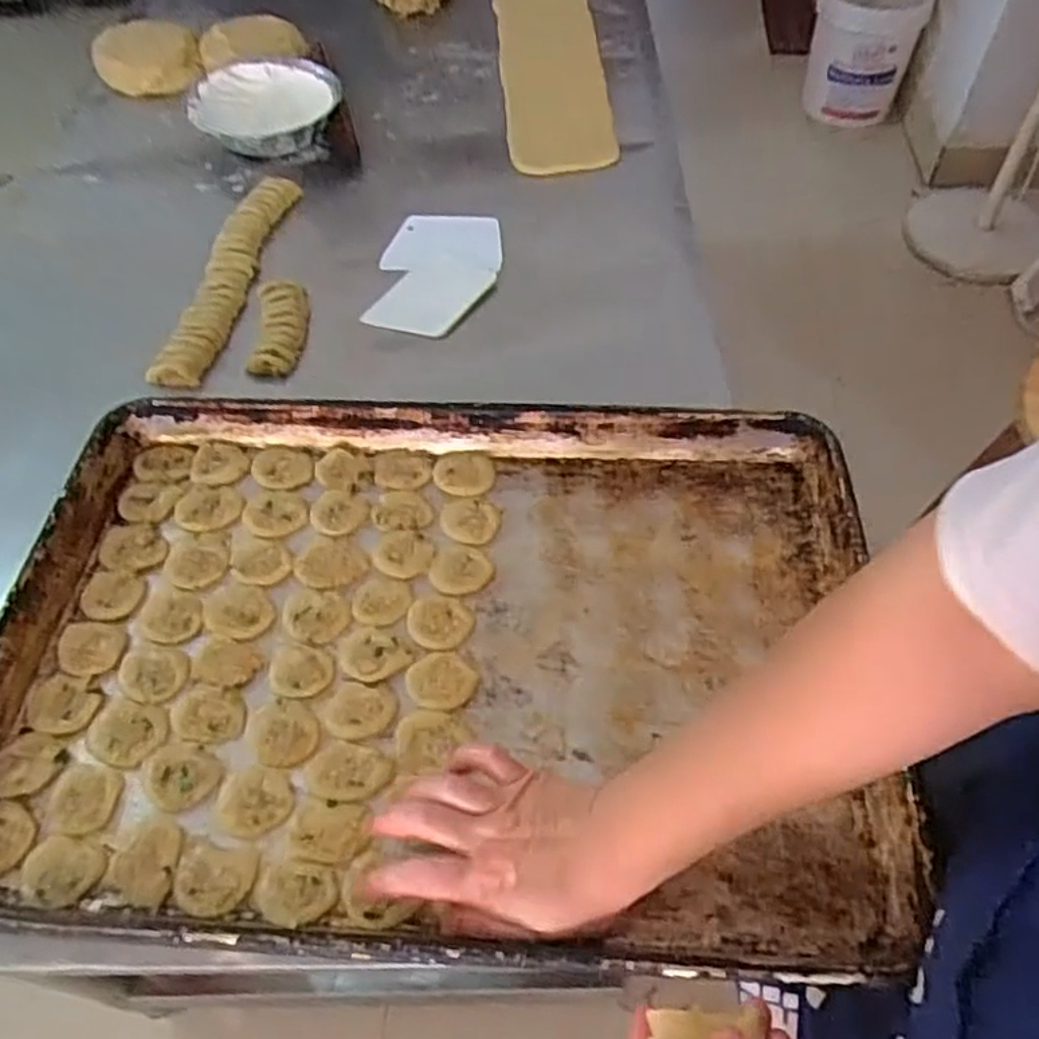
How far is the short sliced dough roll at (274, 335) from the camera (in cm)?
76.0
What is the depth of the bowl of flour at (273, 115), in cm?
94.5
